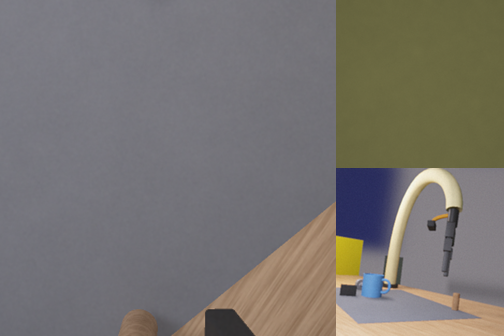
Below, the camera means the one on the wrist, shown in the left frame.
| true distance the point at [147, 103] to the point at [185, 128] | 2.9 cm |
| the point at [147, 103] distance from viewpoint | 27.6 cm |
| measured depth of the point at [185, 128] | 27.6 cm |
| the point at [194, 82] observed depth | 27.5 cm |
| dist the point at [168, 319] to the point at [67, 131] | 14.2 cm |
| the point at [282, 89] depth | 27.5 cm |
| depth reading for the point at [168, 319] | 28.1 cm |
